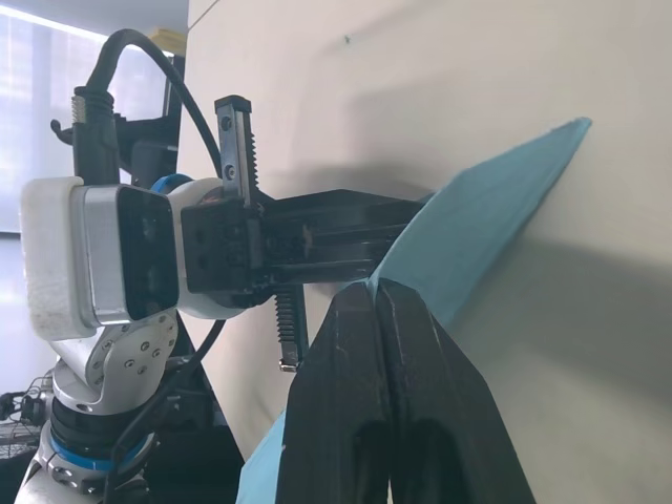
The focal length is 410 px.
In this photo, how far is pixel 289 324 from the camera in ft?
0.579

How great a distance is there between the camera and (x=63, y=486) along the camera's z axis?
9.84 inches

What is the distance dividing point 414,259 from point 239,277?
0.077 metres

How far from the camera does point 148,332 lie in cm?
23.2

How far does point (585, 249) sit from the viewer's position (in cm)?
11.4

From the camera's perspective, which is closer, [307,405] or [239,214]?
[307,405]

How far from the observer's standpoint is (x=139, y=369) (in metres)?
0.239

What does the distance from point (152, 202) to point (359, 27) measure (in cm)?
14.6

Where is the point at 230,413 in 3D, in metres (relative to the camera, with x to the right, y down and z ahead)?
(-0.089, 0.138, 0.344)

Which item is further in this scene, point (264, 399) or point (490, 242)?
point (264, 399)

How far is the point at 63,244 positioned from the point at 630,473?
16.5 cm

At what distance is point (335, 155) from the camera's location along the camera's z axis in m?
0.232

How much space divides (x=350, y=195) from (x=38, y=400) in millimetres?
250

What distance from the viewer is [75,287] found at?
11.9cm

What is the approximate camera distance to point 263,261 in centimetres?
16.1

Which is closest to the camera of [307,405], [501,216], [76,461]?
[307,405]

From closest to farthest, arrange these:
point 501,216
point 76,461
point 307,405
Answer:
point 307,405 → point 501,216 → point 76,461

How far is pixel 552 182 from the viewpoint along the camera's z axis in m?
0.118

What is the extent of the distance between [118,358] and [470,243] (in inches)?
7.90

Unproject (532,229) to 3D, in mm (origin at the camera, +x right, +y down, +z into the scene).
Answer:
(61, -6, 126)

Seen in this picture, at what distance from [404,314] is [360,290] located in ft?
0.049

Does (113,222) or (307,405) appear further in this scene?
(113,222)

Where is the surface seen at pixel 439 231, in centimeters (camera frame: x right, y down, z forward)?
(2.7, -0.5, 10.8)
